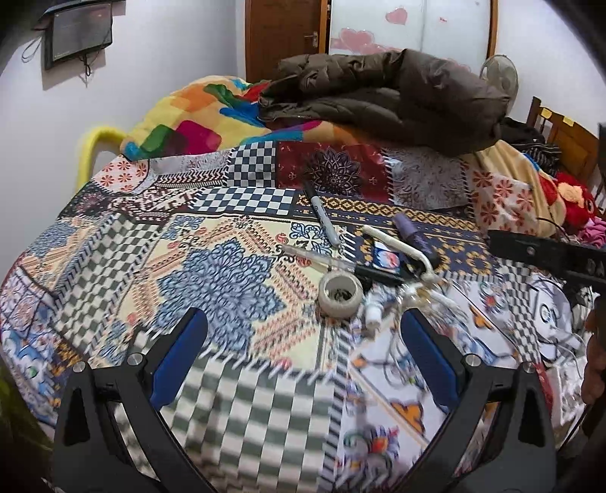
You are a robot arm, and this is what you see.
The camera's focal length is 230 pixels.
What's the camera depth reading for the tape roll seen at [340, 295]? Answer in inches. Just the number.
7.9
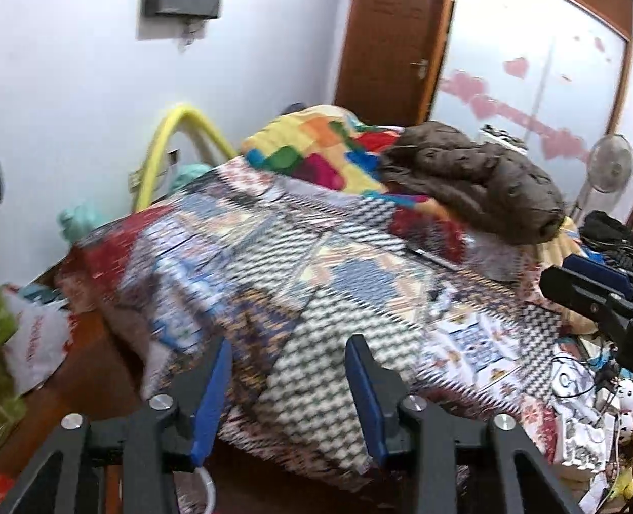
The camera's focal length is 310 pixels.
What's the camera depth reading for the crumpled plastic bag seen at [36, 339]? Answer in inches. Just the number.
23.7
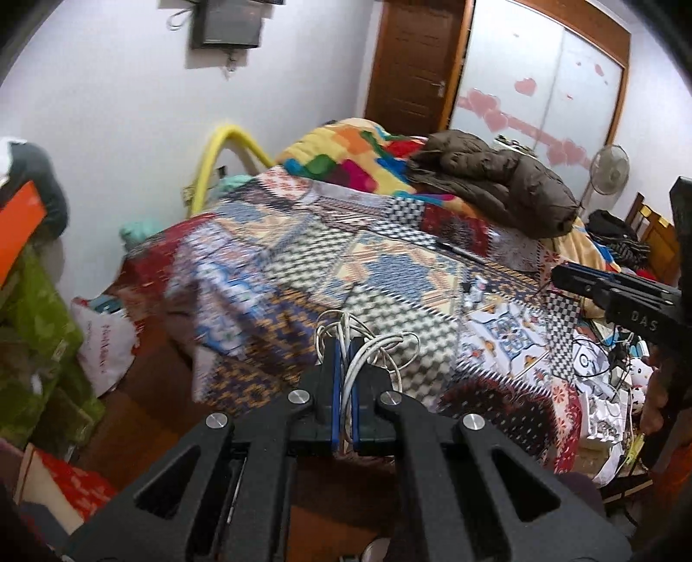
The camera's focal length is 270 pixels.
What's the camera depth reading for pixel [158, 234]? Answer in inches. Just the number.
17.5
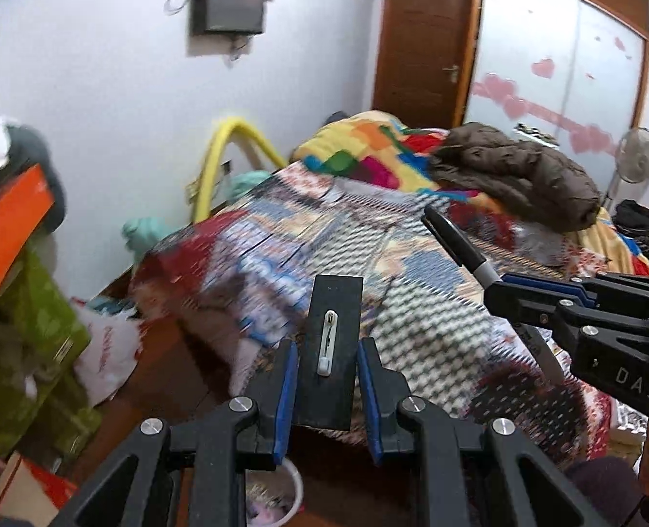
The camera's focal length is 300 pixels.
What's the camera depth reading for the small white bin seen at [280, 504]? Answer in inches. Just the number.
21.1
